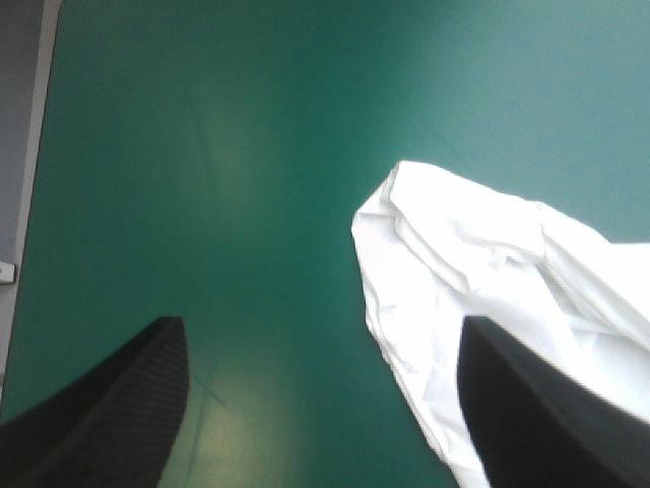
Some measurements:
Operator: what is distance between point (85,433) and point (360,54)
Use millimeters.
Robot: 436
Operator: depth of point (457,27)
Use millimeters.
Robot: 449
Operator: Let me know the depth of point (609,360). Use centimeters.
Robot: 34.2
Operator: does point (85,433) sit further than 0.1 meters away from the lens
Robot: No
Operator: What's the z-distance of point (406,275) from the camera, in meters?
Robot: 0.388
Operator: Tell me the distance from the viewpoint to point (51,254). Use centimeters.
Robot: 47.5
